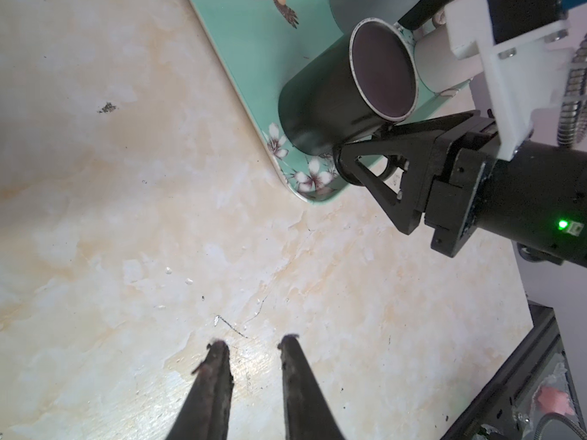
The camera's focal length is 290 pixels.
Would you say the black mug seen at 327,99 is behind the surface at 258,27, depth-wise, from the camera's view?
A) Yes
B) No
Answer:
B)
